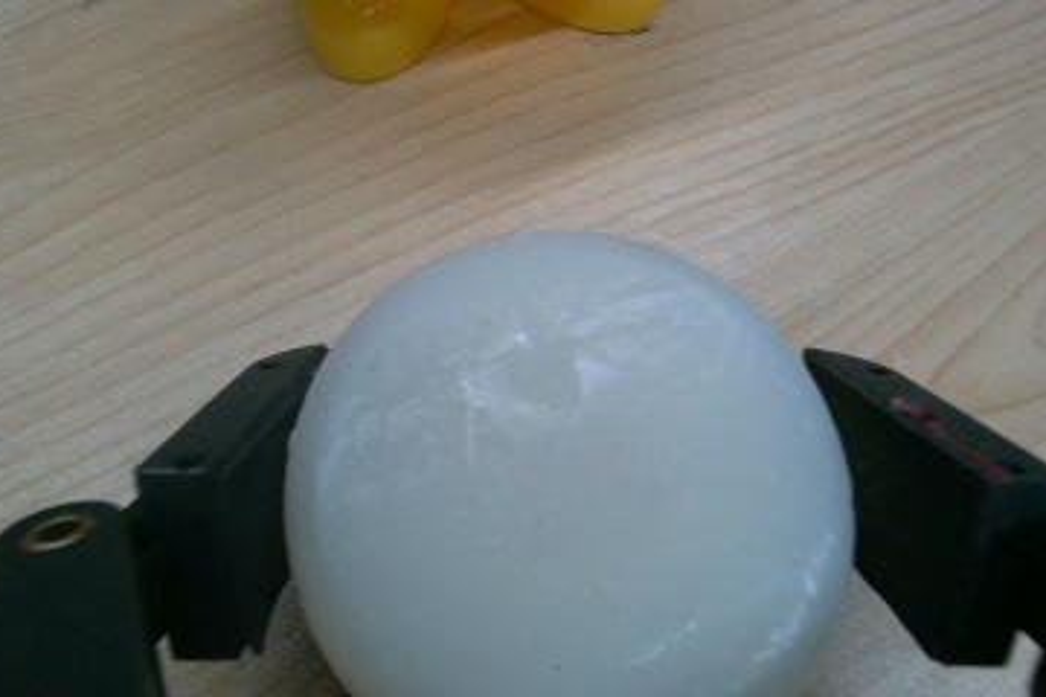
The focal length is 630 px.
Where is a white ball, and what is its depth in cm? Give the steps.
Location: (568, 515)
Edges: (292, 464), (844, 464)
Apparent size = 844 - 292 = 552 px
True size: about 6.2 cm
Distance = focal length * true size / apparent size = 630 * 6.2 / 552 = 7.1 cm
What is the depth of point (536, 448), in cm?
6.7
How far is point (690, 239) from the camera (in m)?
0.127
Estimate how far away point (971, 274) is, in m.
0.126
